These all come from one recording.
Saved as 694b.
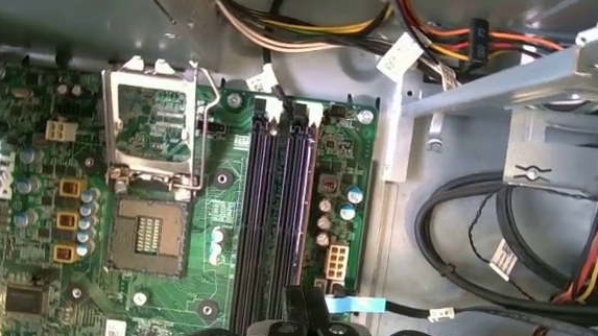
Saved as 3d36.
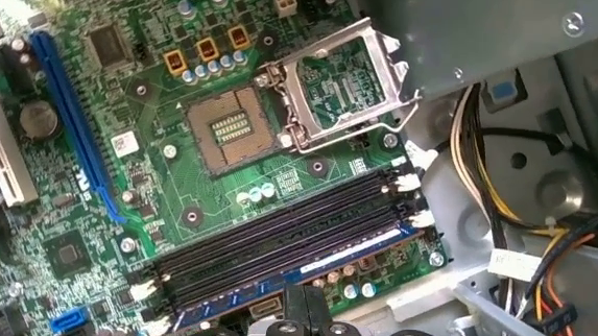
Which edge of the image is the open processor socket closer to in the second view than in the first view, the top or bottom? top
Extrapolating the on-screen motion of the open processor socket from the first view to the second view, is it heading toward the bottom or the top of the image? the top
